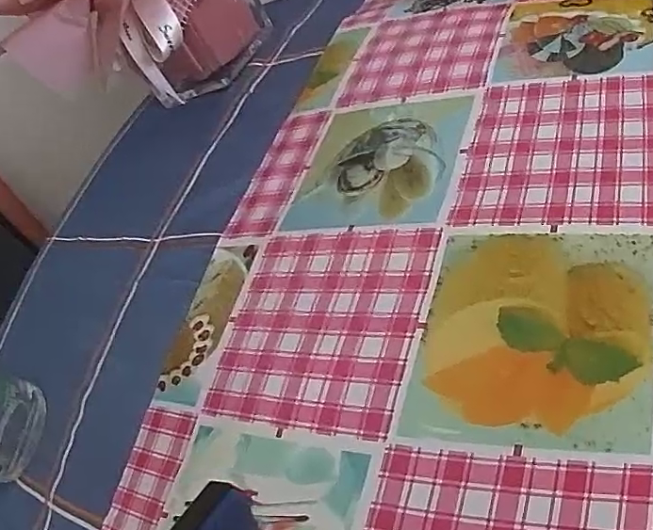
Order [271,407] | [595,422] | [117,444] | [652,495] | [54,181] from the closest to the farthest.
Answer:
[652,495]
[595,422]
[271,407]
[117,444]
[54,181]

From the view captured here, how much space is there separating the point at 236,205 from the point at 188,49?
8.76 inches

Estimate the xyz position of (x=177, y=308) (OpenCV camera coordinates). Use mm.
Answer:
(-103, 28, 389)

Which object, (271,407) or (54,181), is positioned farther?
(54,181)

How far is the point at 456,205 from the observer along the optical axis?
12.63 inches

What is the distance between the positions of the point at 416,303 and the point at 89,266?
0.329 meters

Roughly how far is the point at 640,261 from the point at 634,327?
0.037m

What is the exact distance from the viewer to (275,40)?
0.594 meters

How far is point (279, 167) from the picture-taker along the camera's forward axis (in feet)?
1.413

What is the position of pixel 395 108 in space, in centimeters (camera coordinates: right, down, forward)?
(4.6, -11.3, 40.6)

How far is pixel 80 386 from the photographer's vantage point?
15.72 inches

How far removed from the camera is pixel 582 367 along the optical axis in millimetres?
228

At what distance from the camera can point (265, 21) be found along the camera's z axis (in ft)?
2.004

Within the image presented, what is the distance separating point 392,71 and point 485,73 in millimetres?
82

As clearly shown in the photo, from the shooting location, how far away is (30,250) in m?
1.422

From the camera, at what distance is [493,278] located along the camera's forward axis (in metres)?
0.279

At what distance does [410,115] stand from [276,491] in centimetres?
26.2

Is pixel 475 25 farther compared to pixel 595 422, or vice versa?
pixel 475 25

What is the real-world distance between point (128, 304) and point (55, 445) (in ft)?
0.389

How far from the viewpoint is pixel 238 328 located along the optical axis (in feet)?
1.139

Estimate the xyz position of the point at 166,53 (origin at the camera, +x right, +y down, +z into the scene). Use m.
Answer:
(-0.148, -0.182, 0.470)

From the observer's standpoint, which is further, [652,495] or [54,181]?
[54,181]

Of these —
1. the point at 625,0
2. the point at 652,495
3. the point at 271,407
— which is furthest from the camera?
the point at 625,0
